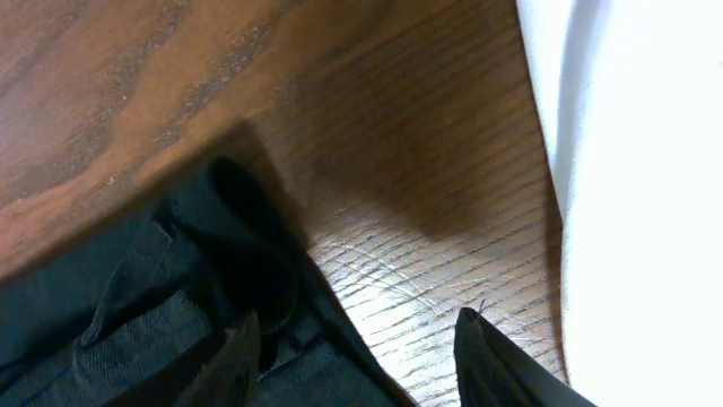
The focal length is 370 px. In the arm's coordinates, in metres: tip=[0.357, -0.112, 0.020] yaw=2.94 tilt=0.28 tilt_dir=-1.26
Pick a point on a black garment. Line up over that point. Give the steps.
Black garment: pixel (184, 314)
Spot straight below the gripper: (370, 287)
Error right in the image ≈ -0.065 m
Error up in the image ≈ -0.012 m
Image right, in the arm's axes = (cos(yaw), sin(yaw)) = (cos(2.94), sin(2.94)) = (-0.980, 0.200)
Image up, in the arm's axes = (-sin(yaw), cos(yaw)) = (-0.200, -0.980)
Move = error right × image right + error up × image up = -0.065 × (-0.980, 0.200) + (-0.012) × (-0.200, -0.980) = (0.066, -0.001) m
New position = tip + move = (0.357, -0.112) + (0.066, -0.001) = (0.423, -0.113) m
Length of the move = √(0.066² + (-0.001)²) = 0.066 m
Lined up to begin with (within 0.02 m)? 0.066 ≥ 0.02, so no
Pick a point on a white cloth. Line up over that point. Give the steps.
White cloth: pixel (626, 54)
Spot straight below the gripper: (370, 287)
Error right in the image ≈ 0.068 m
Error up in the image ≈ 0.072 m
Image right, in the arm's axes = (cos(yaw), sin(yaw)) = (cos(2.94), sin(2.94)) = (-0.980, 0.200)
Image up, in the arm's axes = (-sin(yaw), cos(yaw)) = (-0.200, -0.980)
Move = error right × image right + error up × image up = 0.068 × (-0.980, 0.200) + 0.072 × (-0.200, -0.980) = (-0.081, -0.057) m
New position = tip + move = (0.357, -0.112) + (-0.081, -0.057) = (0.276, -0.169) m
Length of the move = √((-0.081)² + (-0.057)²) = 0.099 m
Lined up to begin with (within 0.02 m)? 0.099 ≥ 0.02, so no
